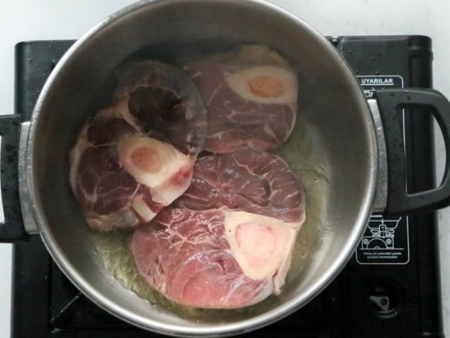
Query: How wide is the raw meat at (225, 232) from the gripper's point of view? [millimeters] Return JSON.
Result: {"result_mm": 103}
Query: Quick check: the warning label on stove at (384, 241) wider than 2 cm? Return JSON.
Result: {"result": true}
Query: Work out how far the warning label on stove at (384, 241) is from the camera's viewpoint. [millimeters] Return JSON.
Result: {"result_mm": 683}
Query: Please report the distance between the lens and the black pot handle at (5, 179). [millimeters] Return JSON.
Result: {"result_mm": 622}
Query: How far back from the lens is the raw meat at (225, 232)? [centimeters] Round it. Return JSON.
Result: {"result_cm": 68}
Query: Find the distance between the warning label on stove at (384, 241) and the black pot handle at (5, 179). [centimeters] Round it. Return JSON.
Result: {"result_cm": 29}
